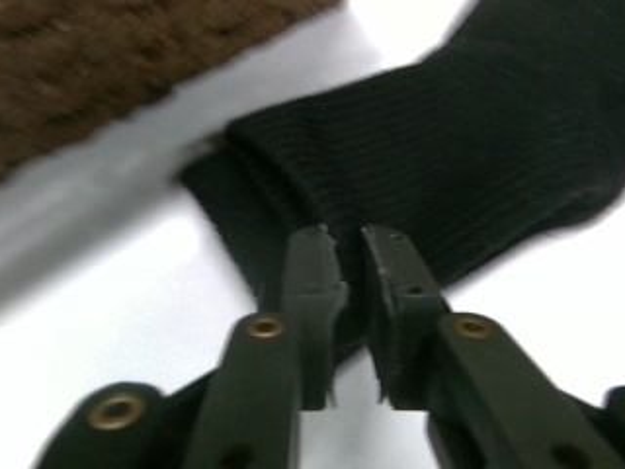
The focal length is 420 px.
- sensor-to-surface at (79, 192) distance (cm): 12.1
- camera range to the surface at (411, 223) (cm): 10.4
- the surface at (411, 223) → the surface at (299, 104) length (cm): 4.4
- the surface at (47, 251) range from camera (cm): 11.4
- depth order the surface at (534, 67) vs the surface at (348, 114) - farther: surface at (534, 67)
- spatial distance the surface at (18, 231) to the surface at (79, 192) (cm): 1.9
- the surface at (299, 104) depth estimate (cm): 11.5
